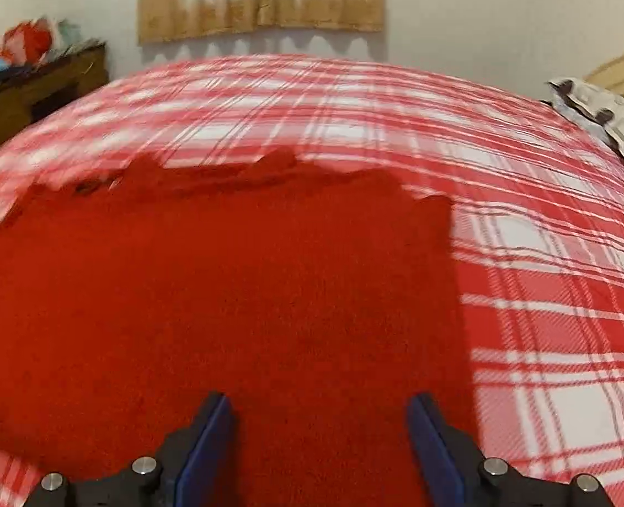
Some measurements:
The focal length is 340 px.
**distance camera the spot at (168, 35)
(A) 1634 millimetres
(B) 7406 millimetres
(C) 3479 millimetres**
A

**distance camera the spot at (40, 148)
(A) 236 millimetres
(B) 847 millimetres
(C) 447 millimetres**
C

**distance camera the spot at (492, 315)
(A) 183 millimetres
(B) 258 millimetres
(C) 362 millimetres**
A

